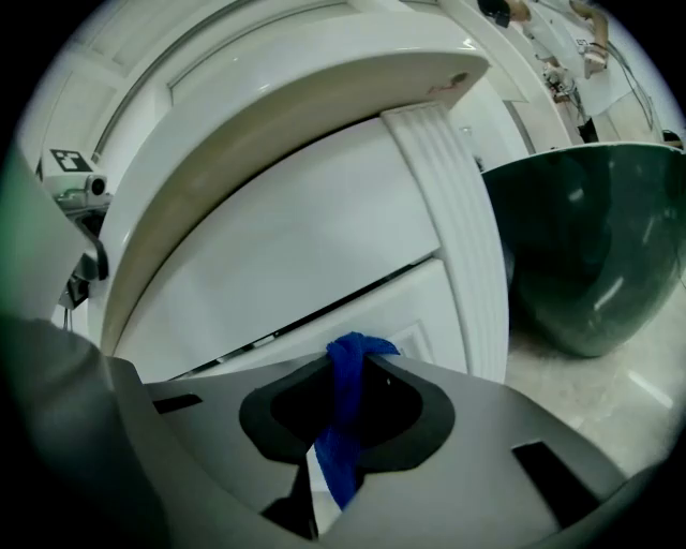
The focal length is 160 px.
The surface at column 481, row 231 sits 9.1 cm from the camera.
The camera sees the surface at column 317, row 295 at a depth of 9.6 cm.
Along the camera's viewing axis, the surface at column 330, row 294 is 9.6 cm out.
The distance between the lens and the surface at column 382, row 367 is 7.9 cm.
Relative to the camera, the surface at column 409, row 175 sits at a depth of 8.2 cm.
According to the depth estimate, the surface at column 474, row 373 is 12.1 cm from the camera.
